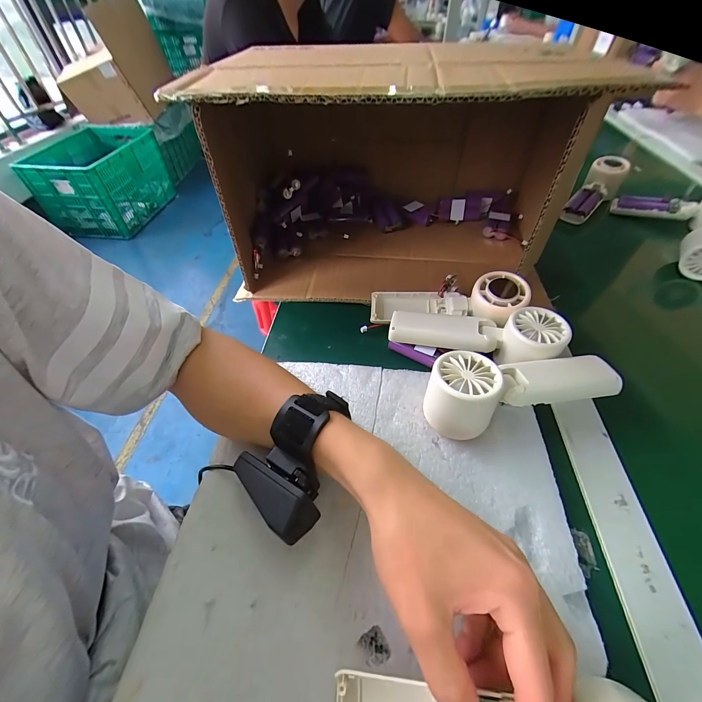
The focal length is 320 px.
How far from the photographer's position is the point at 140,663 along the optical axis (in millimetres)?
186

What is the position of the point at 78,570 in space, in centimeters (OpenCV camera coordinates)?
(-18.0, 14.5, 21.1)

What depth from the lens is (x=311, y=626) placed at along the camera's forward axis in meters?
0.20

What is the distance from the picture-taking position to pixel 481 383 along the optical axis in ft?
0.81

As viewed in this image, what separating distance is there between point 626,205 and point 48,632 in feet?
2.73

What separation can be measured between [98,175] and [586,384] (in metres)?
2.33

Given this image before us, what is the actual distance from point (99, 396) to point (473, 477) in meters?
0.29

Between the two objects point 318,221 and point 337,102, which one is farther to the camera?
point 318,221

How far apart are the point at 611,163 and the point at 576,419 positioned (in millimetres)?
524

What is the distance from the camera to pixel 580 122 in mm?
256

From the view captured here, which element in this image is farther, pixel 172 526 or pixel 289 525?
pixel 172 526

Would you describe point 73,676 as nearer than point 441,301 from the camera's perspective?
Yes

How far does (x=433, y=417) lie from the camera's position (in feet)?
0.88

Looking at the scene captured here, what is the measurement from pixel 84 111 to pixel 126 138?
1.049 feet

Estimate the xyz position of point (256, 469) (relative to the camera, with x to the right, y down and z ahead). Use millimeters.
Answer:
(-68, 84, 227)

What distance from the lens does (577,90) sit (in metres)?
0.23

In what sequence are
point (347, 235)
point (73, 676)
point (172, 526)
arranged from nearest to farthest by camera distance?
point (73, 676), point (172, 526), point (347, 235)

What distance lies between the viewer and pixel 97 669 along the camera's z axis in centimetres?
24.7

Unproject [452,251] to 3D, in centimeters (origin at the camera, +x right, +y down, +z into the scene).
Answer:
(14.8, -14.5, 46.7)

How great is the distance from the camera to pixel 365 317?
391mm

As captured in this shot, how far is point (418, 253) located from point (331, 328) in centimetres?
18.6

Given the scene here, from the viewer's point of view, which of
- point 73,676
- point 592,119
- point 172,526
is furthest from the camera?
point 172,526

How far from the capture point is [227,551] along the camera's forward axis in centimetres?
22.4
